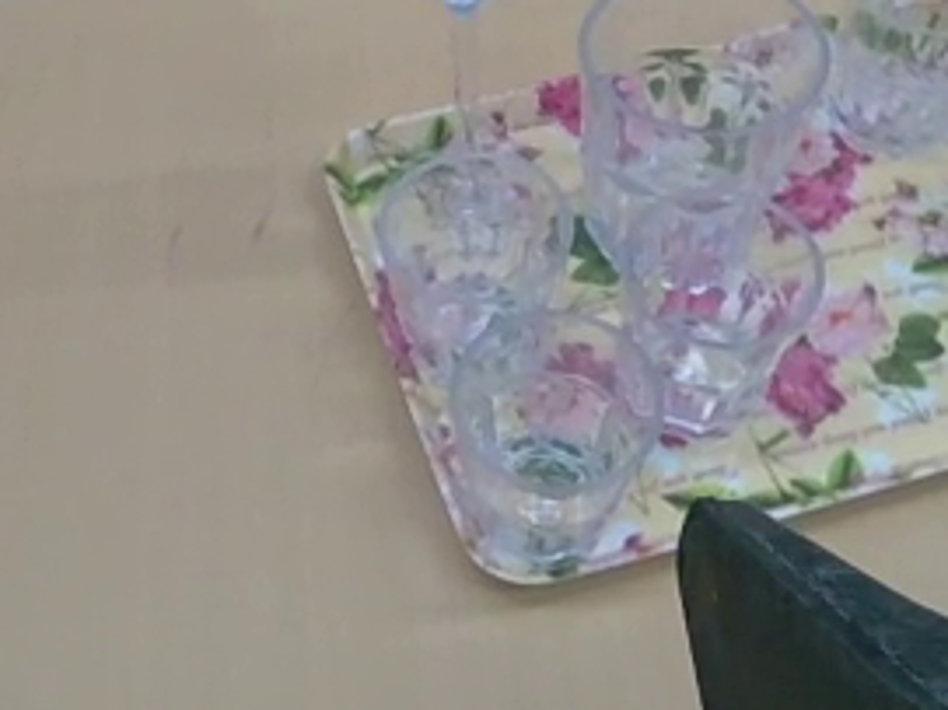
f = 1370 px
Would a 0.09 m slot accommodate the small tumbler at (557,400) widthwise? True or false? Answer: True
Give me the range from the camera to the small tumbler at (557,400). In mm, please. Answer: Approximately 489 mm.
